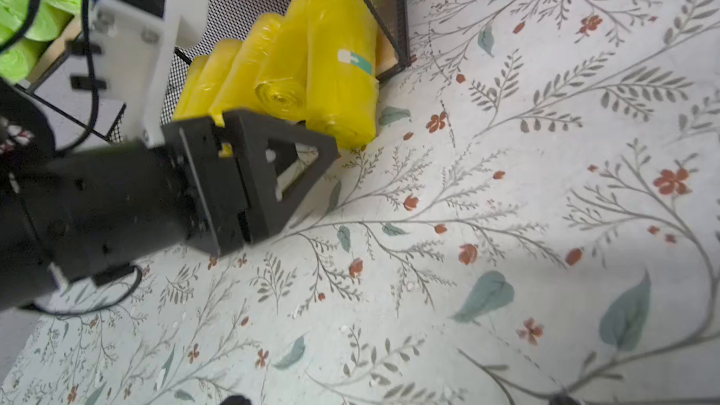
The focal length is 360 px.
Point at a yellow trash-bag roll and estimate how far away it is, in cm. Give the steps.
Position in the image: (342, 25)
Opposite edges: (308, 56), (375, 56)
Size in the image = 375 − 308 = 67 px
Actual size ≈ 5.1 cm
Distance = focal length × actual size ÷ size in the image = 360 × 5.1 ÷ 67 = 27.4 cm
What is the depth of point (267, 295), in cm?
27.5
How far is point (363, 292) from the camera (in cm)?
22.6
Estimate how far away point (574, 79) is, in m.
0.21
